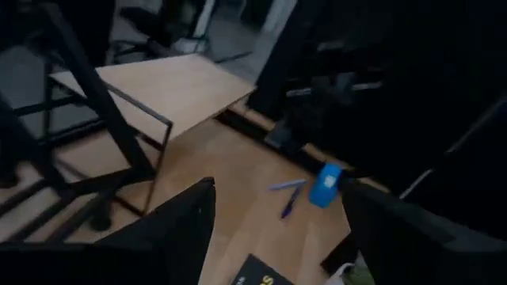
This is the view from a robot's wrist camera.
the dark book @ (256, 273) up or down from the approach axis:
down
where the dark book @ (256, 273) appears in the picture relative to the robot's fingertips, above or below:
below
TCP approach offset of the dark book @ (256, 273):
0.206 m
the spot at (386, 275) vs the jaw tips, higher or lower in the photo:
lower
